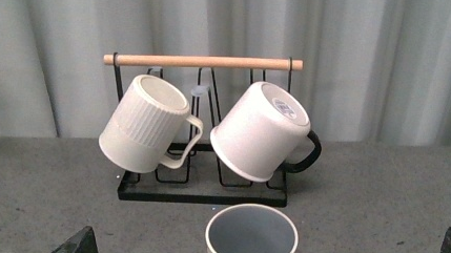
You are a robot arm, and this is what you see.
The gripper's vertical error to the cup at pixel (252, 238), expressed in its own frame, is 23.0 centimetres down.
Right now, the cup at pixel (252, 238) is 33.8 centimetres from the gripper tips.
